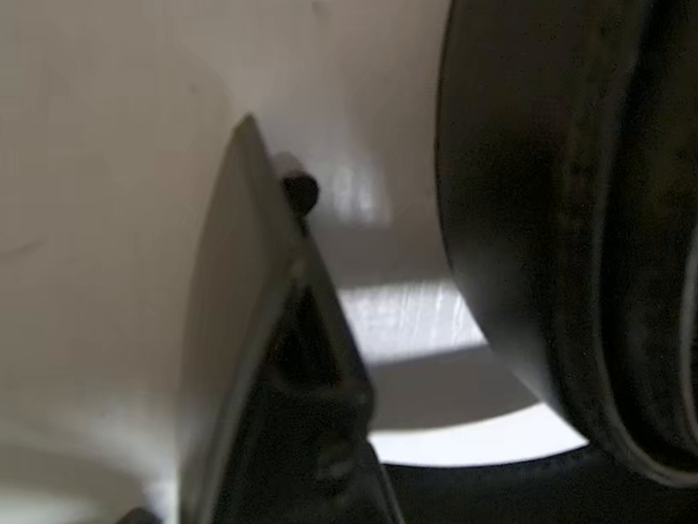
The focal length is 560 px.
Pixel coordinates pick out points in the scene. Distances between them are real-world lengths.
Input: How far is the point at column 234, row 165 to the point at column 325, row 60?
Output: roughly 0.7 in
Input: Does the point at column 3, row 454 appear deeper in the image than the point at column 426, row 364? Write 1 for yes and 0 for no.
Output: 0
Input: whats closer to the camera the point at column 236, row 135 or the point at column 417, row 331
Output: The point at column 236, row 135 sits closer.
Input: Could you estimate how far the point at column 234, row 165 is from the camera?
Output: Depth: 3.1 in.
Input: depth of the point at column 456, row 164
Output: Approximately 3.4 in.
